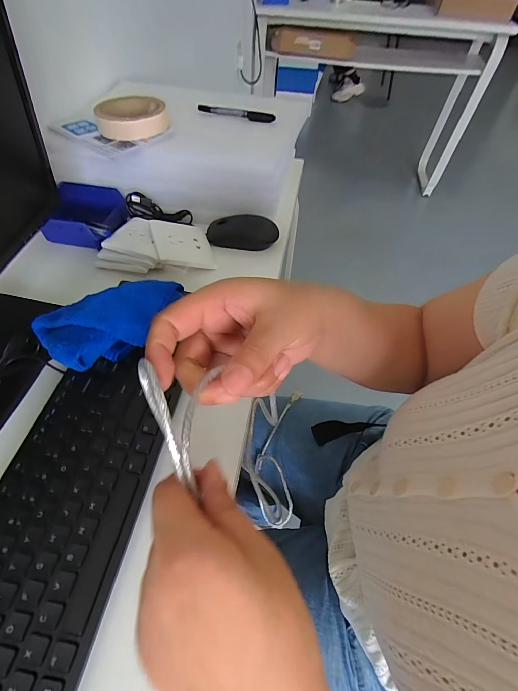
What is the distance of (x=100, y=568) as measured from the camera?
0.23 m

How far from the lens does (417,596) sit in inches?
7.64

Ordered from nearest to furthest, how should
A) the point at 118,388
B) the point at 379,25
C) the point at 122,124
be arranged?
the point at 118,388
the point at 122,124
the point at 379,25

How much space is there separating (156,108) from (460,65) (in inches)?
77.16

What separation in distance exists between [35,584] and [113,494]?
77mm

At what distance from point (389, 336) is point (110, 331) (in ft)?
0.86

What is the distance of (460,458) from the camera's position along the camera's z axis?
208mm

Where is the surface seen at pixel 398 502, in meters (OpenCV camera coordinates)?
(0.105, 0.121, 0.242)

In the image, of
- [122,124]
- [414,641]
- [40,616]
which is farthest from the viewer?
[122,124]

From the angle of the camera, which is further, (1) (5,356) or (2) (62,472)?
(1) (5,356)

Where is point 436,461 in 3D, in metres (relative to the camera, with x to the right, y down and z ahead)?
(0.122, 0.082, 0.225)

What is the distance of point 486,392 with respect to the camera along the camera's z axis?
0.705 feet

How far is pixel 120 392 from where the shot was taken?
0.32 metres

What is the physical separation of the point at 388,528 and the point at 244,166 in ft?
1.52

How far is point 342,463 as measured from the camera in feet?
1.60

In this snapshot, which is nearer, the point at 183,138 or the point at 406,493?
the point at 406,493

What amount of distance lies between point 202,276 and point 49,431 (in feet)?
0.94

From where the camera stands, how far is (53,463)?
0.28 metres

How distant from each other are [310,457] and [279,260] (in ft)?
1.03

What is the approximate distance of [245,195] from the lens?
0.50 meters

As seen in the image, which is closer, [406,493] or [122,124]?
[406,493]

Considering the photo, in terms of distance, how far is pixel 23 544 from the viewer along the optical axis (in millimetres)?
235

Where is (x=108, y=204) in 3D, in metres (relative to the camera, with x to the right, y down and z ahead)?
(-0.242, -0.221, 0.525)
